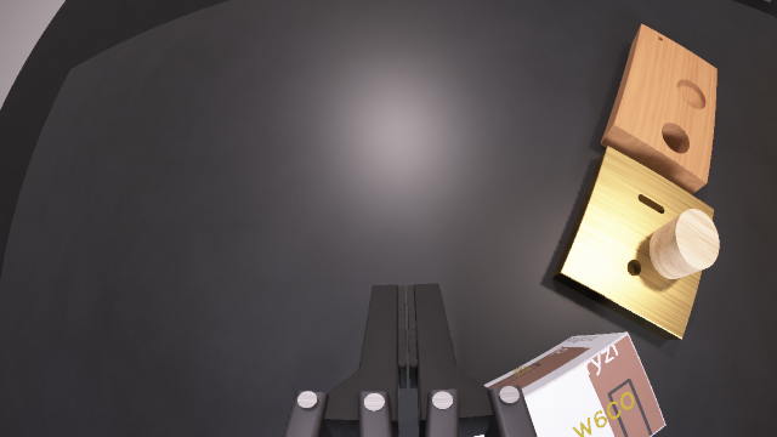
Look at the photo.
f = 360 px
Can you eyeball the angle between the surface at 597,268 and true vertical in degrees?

90

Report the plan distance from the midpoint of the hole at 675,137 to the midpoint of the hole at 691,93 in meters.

0.057

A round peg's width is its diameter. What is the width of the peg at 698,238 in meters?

0.036

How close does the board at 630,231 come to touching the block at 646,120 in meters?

0.009

